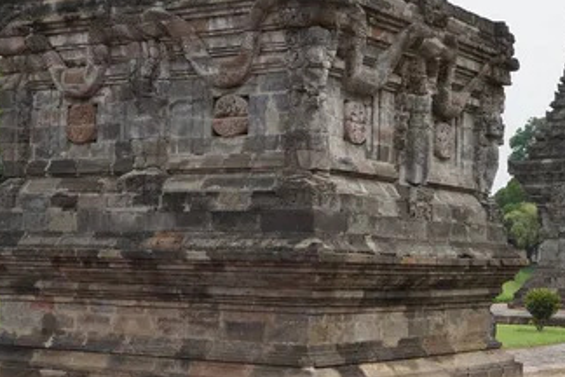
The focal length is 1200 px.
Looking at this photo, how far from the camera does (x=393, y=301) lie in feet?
41.6

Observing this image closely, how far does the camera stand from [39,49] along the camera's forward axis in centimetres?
1383

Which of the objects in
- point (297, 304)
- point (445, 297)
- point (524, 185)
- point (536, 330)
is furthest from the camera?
point (524, 185)

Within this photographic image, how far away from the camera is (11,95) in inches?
555

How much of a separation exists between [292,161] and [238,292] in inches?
54.3

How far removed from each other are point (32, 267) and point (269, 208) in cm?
314

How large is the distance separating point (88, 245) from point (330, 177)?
2.78 meters

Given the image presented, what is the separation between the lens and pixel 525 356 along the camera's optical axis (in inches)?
834

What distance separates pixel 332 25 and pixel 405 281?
2.82 metres

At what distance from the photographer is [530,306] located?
27.6 metres

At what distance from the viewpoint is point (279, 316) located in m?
11.6

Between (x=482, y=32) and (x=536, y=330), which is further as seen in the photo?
(x=536, y=330)

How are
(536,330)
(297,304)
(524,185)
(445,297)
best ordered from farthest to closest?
(524,185)
(536,330)
(445,297)
(297,304)

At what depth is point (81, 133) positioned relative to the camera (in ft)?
44.3

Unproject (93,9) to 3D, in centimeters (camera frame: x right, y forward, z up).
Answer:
(-211, 1330, 199)

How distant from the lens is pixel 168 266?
12024 millimetres

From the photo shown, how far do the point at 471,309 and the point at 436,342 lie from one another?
1.12 metres

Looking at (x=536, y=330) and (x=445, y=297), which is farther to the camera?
(x=536, y=330)

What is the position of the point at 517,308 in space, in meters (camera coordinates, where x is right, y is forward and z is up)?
(7.29, 37.34, -3.71)

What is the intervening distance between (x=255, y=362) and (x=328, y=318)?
2.69ft

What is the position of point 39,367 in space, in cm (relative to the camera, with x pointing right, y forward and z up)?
(-264, 1317, -194)

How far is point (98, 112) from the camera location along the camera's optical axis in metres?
13.4
